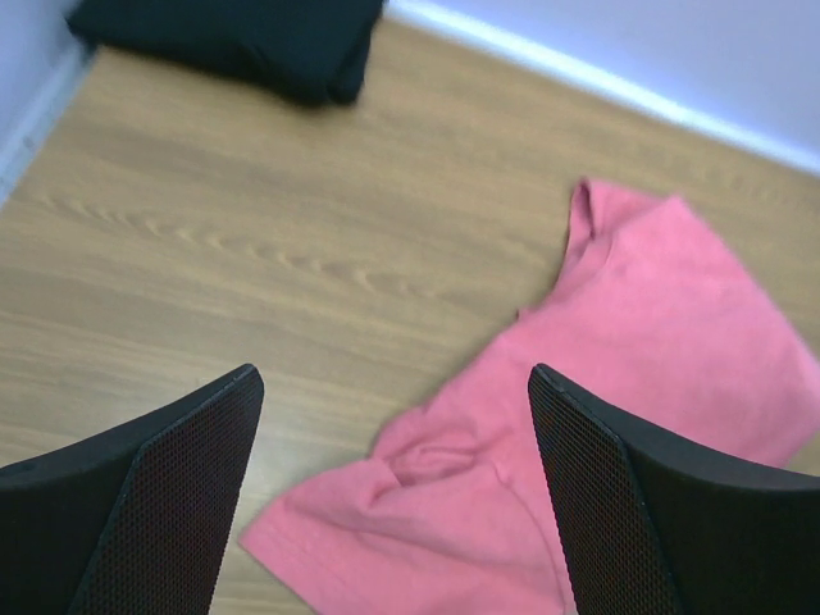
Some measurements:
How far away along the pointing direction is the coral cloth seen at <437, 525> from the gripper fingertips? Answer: Approximately 2.3cm
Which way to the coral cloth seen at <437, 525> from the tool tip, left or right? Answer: Right
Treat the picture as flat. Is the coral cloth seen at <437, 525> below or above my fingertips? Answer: Below
